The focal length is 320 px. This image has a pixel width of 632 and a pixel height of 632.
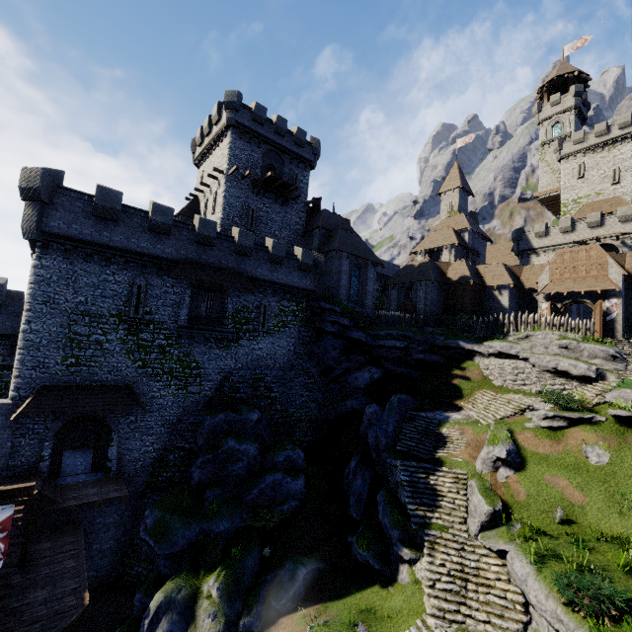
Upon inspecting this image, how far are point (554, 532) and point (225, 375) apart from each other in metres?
21.0

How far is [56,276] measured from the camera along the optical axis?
18094 mm

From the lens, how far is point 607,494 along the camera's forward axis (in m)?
15.1

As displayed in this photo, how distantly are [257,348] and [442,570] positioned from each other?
1804 centimetres

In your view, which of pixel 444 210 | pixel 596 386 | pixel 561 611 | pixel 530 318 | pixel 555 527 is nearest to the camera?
pixel 561 611

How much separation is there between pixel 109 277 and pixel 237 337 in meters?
9.39

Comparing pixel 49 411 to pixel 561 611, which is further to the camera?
pixel 49 411

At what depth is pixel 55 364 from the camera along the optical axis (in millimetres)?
18000

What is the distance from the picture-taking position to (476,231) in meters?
44.2

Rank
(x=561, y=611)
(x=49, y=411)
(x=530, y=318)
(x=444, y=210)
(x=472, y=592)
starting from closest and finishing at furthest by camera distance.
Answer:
(x=561, y=611), (x=472, y=592), (x=49, y=411), (x=530, y=318), (x=444, y=210)

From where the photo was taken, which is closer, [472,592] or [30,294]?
[472,592]

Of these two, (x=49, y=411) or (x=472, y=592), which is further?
(x=49, y=411)

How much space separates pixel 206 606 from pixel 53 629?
6.07m

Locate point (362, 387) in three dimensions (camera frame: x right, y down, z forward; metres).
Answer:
(4.19, 6.40, 28.23)

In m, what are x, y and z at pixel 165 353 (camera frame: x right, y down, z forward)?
(-10.29, 2.53, 21.59)

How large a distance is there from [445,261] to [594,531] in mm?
32509

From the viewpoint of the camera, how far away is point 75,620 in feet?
40.7

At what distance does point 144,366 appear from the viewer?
2080cm

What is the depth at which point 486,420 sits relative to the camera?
2233cm

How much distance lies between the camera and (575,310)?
38219 mm

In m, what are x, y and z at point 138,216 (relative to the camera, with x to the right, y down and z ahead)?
(-11.45, -6.41, 20.41)

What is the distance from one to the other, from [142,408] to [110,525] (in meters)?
7.27

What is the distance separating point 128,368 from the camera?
20234 millimetres
